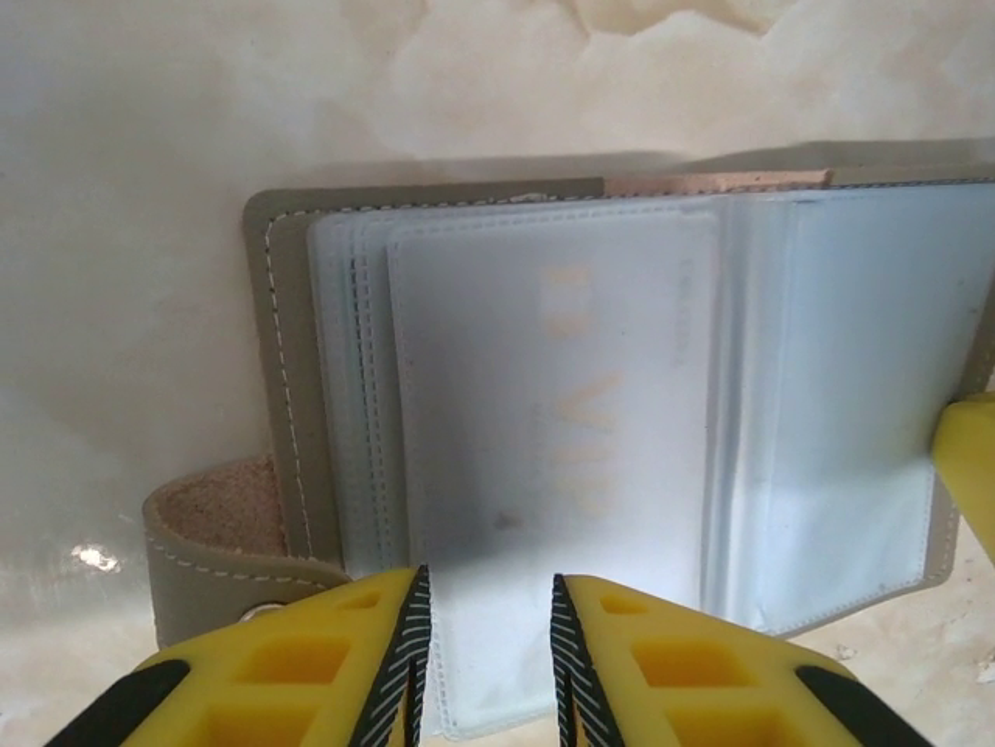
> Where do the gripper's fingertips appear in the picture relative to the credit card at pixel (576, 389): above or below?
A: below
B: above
A
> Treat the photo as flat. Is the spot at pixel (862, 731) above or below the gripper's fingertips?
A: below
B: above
A
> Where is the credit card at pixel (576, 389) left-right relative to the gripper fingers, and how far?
14 millimeters to the right
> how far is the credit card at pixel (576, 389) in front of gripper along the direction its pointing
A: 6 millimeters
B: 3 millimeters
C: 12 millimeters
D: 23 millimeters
D
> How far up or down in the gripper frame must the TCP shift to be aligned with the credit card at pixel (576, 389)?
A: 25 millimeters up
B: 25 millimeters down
A
